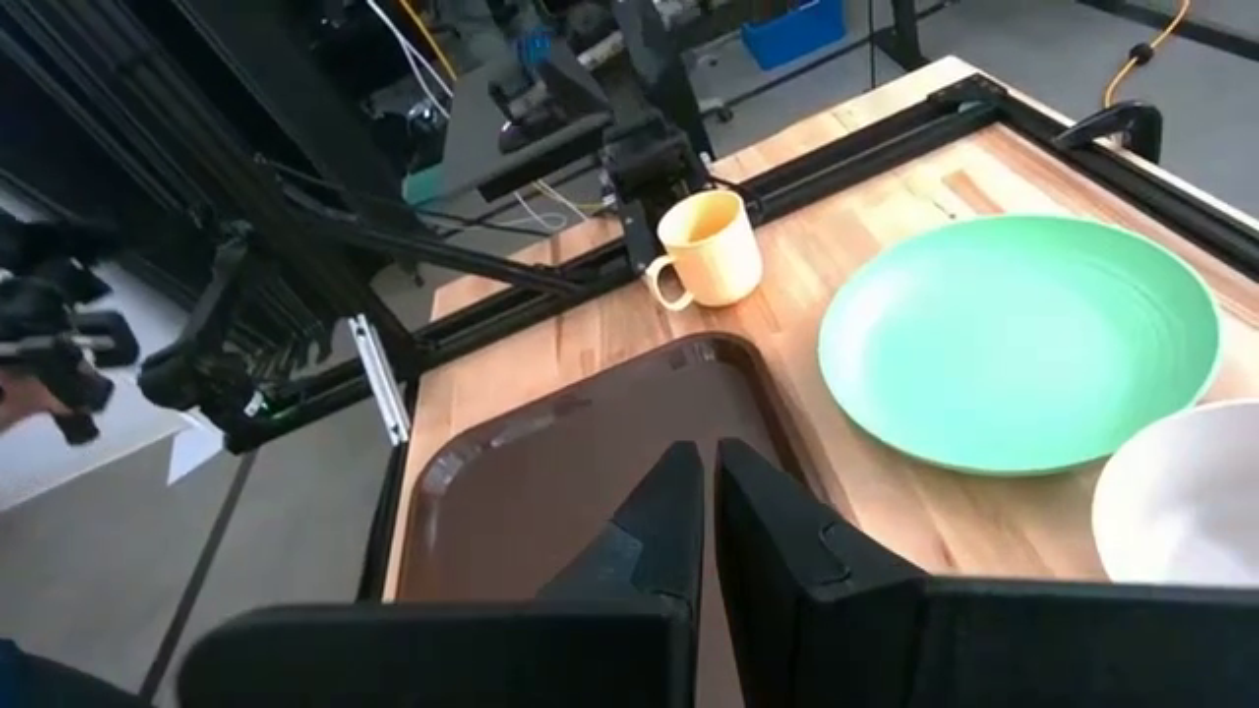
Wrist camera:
where is the cup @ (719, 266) relative to the camera? answer as x, y, z in cm, using x right, y down, z forward.
Answer: 7.3, -8.3, 60.7
Report x, y, z in cm for the cream handle, relative to the camera, with axes x right, y down, z forward.
Answer: 1.8, -8.7, 60.6
